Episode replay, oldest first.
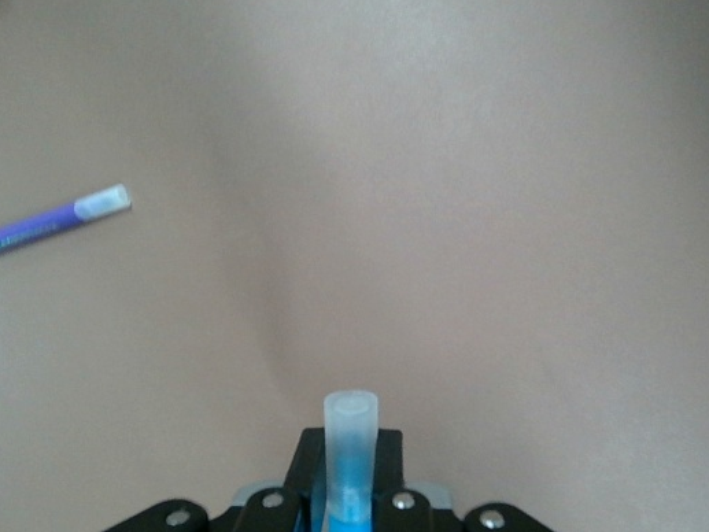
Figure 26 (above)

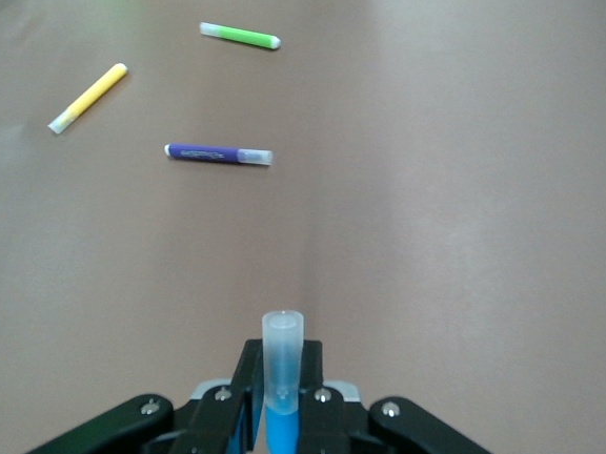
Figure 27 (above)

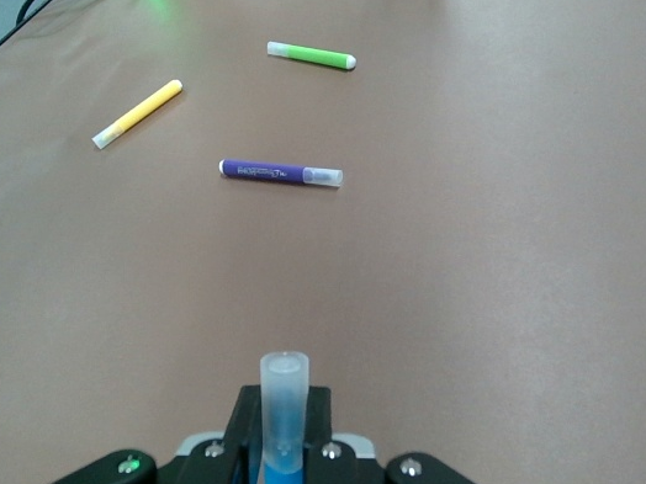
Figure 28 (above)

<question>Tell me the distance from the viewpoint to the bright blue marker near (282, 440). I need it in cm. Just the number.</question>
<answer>14.4</answer>
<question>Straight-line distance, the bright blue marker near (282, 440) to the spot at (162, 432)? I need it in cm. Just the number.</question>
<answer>22.9</answer>
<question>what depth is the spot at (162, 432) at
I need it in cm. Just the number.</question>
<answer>33.5</answer>
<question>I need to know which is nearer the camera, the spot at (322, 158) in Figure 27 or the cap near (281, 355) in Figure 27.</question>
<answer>cap near (281, 355) in Figure 27</answer>
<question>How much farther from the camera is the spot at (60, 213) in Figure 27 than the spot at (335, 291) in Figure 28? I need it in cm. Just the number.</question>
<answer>10.9</answer>
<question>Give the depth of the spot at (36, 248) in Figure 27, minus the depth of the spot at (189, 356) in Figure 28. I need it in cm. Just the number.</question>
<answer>9.7</answer>
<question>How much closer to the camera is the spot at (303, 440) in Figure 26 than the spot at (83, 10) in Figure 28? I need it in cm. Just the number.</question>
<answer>72.4</answer>
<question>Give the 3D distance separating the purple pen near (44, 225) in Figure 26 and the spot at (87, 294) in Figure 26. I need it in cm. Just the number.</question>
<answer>5.7</answer>
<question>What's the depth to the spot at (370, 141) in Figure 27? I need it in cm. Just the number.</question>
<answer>42.3</answer>
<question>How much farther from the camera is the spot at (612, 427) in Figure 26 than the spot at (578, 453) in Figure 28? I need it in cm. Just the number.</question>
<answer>7.0</answer>
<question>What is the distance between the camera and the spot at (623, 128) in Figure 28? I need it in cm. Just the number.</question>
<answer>40.5</answer>
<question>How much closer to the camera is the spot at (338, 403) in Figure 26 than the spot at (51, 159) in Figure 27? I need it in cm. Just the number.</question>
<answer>38.3</answer>
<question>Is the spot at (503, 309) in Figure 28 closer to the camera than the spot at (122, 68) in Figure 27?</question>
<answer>Yes.</answer>
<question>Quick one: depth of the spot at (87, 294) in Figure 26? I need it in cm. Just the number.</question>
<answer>40.6</answer>
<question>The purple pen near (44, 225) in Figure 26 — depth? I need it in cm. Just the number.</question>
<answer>39.9</answer>
